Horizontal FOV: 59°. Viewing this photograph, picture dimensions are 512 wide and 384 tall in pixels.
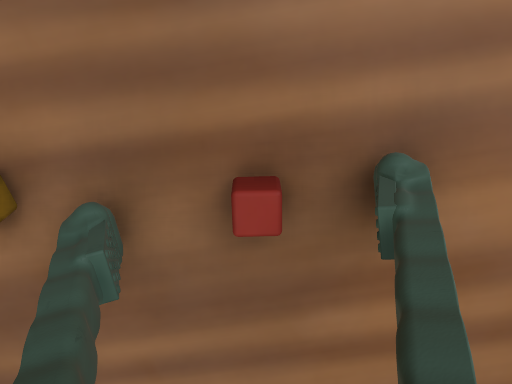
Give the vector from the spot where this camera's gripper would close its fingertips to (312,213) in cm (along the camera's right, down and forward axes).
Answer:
(2.7, 0.3, 0.6)

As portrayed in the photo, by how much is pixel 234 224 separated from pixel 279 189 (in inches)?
0.80

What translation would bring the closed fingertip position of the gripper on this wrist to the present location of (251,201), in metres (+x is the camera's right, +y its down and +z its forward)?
(0.003, -0.002, -0.015)

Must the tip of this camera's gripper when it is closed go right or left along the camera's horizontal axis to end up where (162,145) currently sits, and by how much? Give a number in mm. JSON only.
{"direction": "left", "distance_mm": 31}

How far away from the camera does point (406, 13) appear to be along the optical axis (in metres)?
0.153

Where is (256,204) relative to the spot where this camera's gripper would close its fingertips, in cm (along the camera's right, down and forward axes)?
(0.4, -0.1, -1.5)

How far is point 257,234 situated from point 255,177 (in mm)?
22

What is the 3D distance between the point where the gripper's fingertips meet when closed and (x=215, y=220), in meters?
0.015

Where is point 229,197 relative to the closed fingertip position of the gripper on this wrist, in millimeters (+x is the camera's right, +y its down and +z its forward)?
(-6, -3, 3)

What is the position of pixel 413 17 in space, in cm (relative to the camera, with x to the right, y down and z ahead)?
(5.4, -5.9, 15.4)

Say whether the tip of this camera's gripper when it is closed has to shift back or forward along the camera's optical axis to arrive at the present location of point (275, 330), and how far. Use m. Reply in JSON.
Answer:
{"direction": "forward", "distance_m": 0.026}

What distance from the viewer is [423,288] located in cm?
9.5

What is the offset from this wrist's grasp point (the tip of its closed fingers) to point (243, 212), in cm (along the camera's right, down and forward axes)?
(0.0, 0.2, -1.4)

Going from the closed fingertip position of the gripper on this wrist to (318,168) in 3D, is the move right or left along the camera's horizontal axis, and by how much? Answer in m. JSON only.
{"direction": "right", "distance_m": 0.028}

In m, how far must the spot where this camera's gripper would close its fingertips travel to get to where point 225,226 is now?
0.014

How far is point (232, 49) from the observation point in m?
0.157

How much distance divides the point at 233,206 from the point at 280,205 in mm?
17

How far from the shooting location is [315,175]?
0.174 metres

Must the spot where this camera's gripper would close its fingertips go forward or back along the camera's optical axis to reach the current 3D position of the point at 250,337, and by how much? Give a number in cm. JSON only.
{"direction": "forward", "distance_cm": 2.8}

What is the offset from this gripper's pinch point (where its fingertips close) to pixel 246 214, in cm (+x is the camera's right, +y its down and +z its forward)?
(0.1, 0.2, -1.4)
